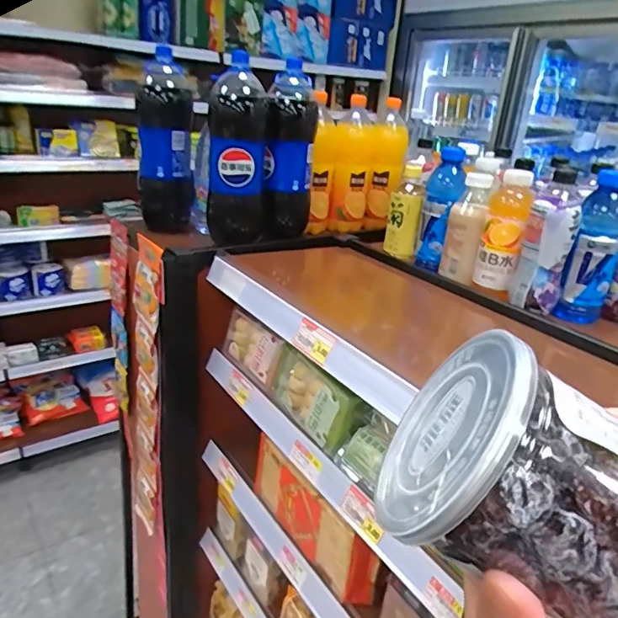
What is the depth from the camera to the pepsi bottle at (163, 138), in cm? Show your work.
Opposite edges: (164, 45), (163, 232)
Physical size parallel to the image plane ≈ 37.1 cm
Size in the image = √((164 − 163)² + (232 − 45)²) = 187 px
Focal length ≈ 510 px
Distance from the camera = focal length × physical size / size in the image = 510 × 37.1 / 187 = 101.2 cm
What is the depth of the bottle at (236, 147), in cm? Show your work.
Opposite edges: (238, 49), (236, 244)
Physical size parallel to the image plane ≈ 34.2 cm
Size in the image = √((238 − 236)² + (244 − 49)²) = 195 px
Distance from the camera = focal length × physical size / size in the image = 510 × 34.2 / 195 = 89.4 cm
